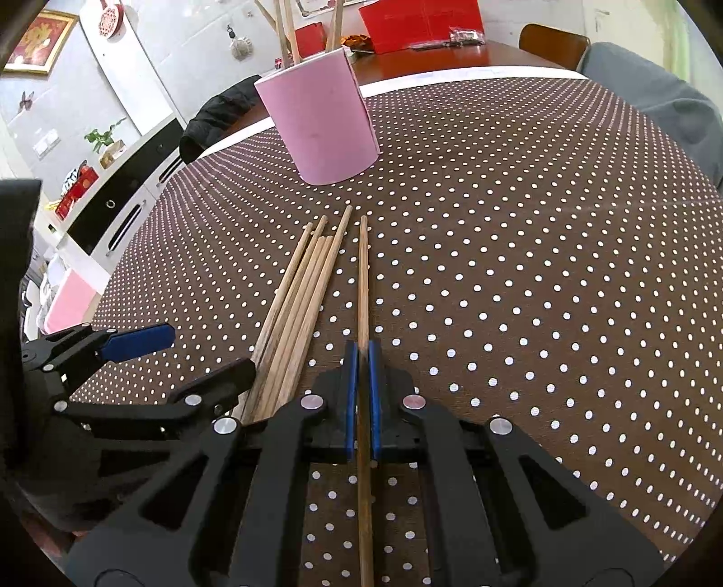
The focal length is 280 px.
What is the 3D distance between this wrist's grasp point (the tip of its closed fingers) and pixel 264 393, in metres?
0.06

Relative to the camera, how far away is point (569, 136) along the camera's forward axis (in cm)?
18.3

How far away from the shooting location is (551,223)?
0.14m

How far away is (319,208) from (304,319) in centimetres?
10.0

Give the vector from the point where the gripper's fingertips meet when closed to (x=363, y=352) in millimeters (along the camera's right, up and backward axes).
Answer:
(-1, 1, 1)

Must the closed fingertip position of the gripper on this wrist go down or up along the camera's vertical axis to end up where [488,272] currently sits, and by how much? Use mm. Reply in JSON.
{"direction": "up", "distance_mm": 39}

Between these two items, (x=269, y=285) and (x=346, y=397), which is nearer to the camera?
(x=346, y=397)

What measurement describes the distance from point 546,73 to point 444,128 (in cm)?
31.8

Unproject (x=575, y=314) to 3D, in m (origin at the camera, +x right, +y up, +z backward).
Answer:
(0.103, -0.018, -0.107)

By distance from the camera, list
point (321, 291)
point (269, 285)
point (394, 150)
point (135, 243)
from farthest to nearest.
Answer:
point (135, 243) > point (394, 150) > point (269, 285) > point (321, 291)

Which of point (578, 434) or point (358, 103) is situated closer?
point (578, 434)

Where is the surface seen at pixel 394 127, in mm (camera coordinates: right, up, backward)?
(33, 164, -271)

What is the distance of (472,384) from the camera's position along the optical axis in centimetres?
10.8

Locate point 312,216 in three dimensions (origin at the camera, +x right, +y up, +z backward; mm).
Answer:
(-40, 48, -212)

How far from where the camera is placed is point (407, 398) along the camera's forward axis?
0.08 meters

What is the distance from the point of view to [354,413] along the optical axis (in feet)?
0.26

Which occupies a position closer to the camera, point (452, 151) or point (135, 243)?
point (452, 151)

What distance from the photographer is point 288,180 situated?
26.5cm

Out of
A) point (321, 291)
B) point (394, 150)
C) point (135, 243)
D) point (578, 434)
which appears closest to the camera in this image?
point (578, 434)

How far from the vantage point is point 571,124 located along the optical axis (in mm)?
195

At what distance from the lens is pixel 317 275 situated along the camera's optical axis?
0.557 ft

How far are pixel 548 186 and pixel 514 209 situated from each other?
0.04 m

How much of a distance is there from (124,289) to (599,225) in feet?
1.62

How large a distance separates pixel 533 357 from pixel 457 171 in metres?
0.15

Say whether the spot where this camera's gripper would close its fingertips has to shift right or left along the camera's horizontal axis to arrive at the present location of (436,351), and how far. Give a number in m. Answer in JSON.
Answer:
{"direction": "right", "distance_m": 0.032}

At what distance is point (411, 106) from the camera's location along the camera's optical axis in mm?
296

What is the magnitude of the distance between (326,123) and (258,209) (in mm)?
105
